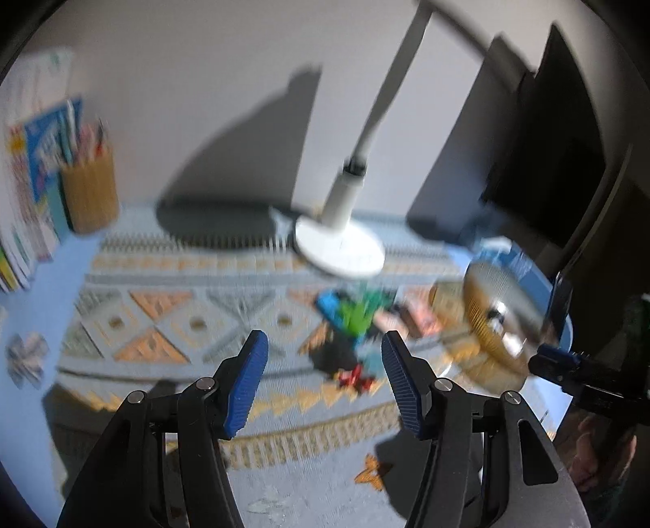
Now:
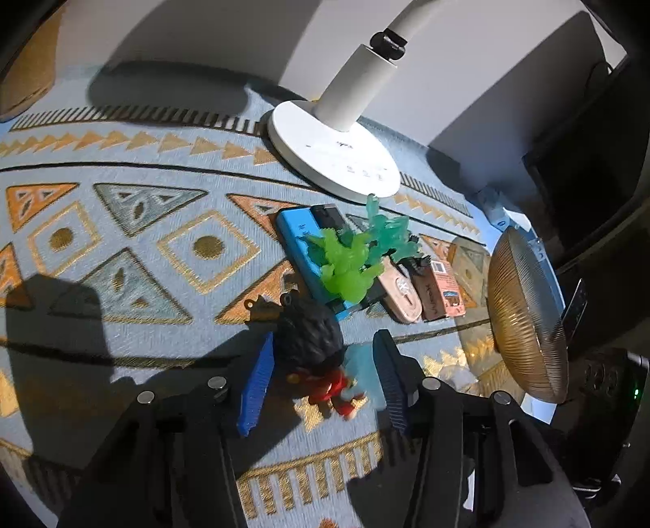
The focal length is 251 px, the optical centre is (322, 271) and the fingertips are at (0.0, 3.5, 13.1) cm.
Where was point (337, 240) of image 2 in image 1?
[348, 305]
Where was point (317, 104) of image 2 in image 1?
[321, 213]
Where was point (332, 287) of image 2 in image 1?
[349, 329]
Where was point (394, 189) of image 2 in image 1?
[381, 265]
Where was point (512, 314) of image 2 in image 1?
[486, 323]
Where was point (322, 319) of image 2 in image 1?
[346, 347]
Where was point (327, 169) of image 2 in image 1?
[336, 262]
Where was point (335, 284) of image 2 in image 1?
[350, 327]
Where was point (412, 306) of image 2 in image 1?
[400, 332]
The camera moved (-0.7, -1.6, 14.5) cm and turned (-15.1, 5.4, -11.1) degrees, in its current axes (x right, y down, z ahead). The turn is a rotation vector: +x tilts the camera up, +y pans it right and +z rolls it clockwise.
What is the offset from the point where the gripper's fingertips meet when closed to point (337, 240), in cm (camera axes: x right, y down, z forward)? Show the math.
In image 1: (348, 305)
Lens distortion: too large to triangulate
Depth ≈ 15.2 cm
Right of the camera = (x - centre x) × depth / focal length = (337 - 322) × 15.2 / 251 = 0.9 cm
Down from the camera = (y - centre y) × depth / focal length = (240 - 271) × 15.2 / 251 = -1.9 cm
Offset = (right, down, depth) - fingertips = (0.9, -1.9, 15.2) - (0.0, 3.5, 13.1) = (0.9, -5.4, 2.1) cm
Would the fingertips close on that exact spot? no
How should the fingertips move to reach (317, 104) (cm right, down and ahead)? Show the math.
In image 1: (321, 213)
Lens distortion: too large to triangulate
Depth ≈ 23.1 cm
Right of the camera ≈ -0.5 cm
Down from the camera ≈ -18.4 cm
Offset = (right, down, depth) - fingertips = (-0.5, -18.4, 23.1) - (0.0, 3.5, 13.1) = (-0.5, -21.9, 10.0) cm
Would the fingertips close on that exact spot? no
